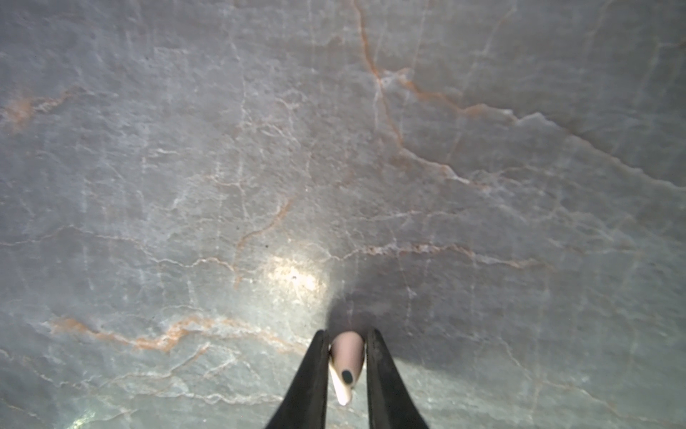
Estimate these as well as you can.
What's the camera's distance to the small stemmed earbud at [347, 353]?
I'd estimate 3.5 inches.

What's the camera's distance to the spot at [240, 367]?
I'd estimate 4.4 inches.

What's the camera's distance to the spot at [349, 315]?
I'd estimate 3.8 inches.

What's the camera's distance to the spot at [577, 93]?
I'd estimate 2.6 inches.

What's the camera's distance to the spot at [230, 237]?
I'd estimate 3.8 inches.

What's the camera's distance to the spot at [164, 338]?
I'd estimate 4.6 inches.

